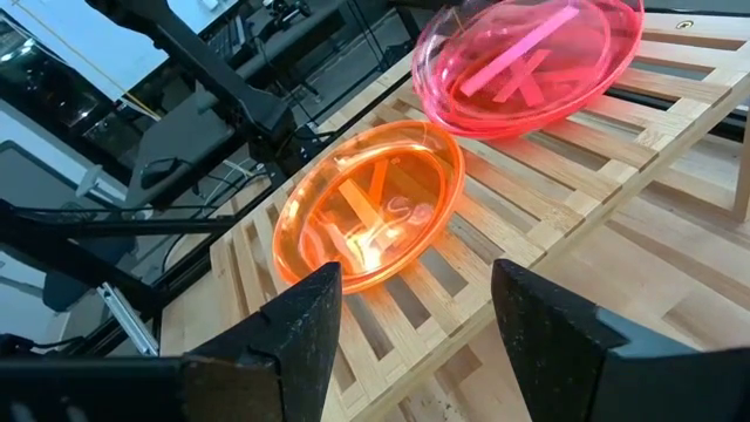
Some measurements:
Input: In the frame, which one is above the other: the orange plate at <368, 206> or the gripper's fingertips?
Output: the orange plate at <368, 206>
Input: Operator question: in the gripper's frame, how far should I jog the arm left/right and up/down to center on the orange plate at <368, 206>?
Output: 2.2 centimeters to the left; 4.4 centimeters down
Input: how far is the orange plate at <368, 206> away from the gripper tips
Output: 18.5 centimeters
